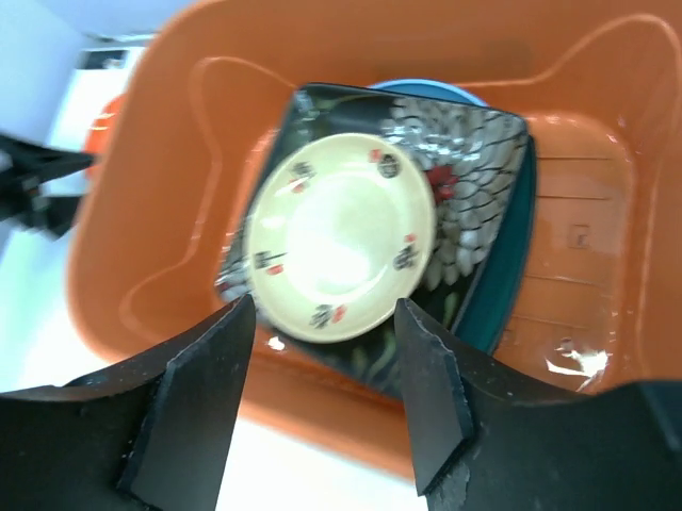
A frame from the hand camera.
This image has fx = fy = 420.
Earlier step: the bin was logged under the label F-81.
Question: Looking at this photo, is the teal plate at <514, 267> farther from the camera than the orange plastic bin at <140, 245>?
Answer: no

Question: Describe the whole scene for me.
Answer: An orange plastic bin sits on a white surface with a stack of dishes inside it. A round cream plate with small dark and red designs rests on a square black plate with a flower pattern, and something teal shows underneath. Two dark gripper fingers reach in from the bottom of the view, and a blurry black object is off to the left.

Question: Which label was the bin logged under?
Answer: The bin was logged under the label F-81.

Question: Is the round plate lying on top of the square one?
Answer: Yes, it is.

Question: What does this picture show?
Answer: It shows a dark two-fingered gripper over an orange bin that holds a few stacked plates.

